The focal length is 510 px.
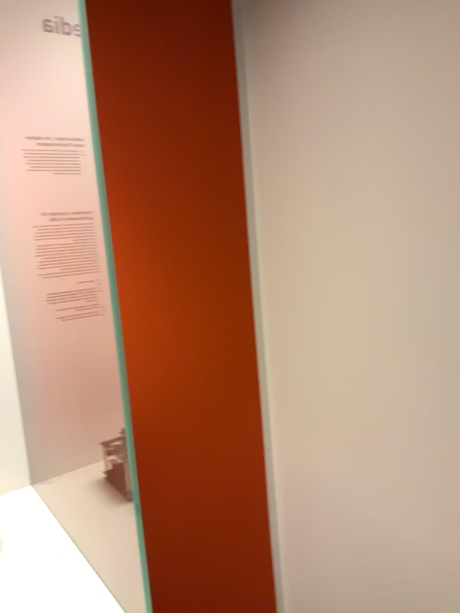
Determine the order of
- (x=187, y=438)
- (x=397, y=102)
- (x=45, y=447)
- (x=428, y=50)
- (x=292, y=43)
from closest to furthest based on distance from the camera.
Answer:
(x=428, y=50) → (x=397, y=102) → (x=45, y=447) → (x=292, y=43) → (x=187, y=438)

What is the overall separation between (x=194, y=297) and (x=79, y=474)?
52cm

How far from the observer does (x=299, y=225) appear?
1.30 meters

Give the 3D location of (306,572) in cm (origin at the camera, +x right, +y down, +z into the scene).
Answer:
(22, 79, 147)

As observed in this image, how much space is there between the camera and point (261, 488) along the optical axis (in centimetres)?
153

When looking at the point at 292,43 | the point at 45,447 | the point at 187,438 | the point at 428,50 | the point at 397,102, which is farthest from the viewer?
the point at 187,438

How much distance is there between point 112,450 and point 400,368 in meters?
0.70

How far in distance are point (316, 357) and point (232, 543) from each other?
627 mm

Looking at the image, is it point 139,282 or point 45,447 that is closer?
point 45,447

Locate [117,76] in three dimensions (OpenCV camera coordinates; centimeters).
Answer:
(-26, -52, 118)

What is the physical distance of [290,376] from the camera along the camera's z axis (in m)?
1.41

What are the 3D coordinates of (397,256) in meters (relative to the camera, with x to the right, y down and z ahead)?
(0.36, -0.09, 1.08)

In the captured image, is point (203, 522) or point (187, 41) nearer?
point (187, 41)

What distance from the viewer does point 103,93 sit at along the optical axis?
3.84ft

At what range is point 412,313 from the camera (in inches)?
42.0

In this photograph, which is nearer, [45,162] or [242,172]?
[45,162]

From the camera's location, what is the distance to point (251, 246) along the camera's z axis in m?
1.45

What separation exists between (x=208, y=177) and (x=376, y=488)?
35.0 inches

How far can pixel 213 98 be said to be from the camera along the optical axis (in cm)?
134

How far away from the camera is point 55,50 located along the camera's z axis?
110 centimetres

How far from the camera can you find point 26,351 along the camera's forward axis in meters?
1.08

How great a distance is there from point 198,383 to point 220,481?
30cm

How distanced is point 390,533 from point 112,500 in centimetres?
65
